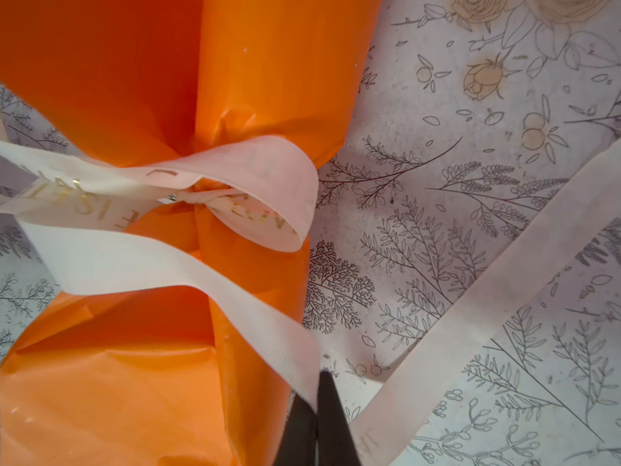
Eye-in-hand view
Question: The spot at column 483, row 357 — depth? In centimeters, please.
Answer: 15.4

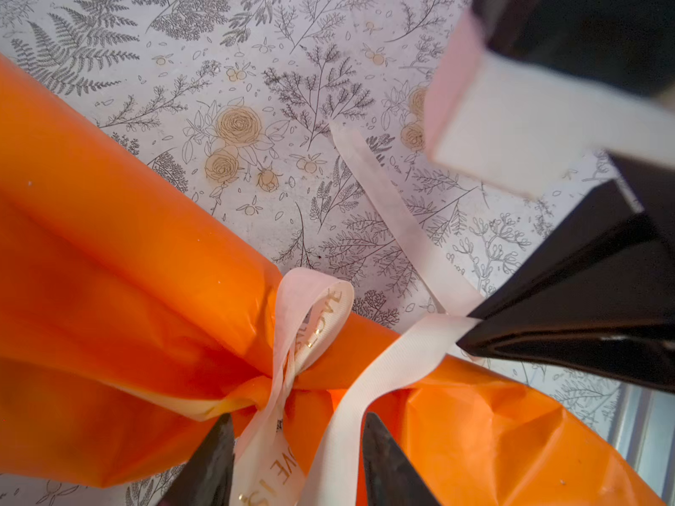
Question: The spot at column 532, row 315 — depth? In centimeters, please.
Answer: 11.2

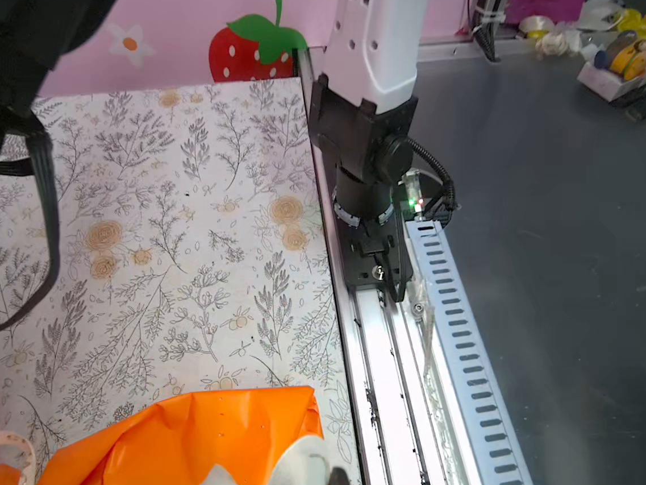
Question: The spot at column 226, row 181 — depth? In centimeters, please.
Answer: 47.1

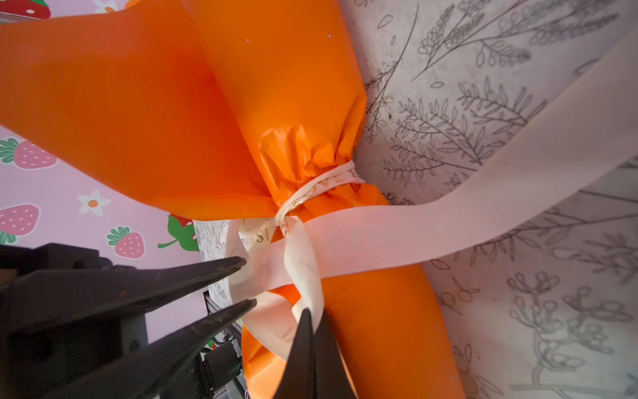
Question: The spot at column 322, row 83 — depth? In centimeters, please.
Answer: 11.0

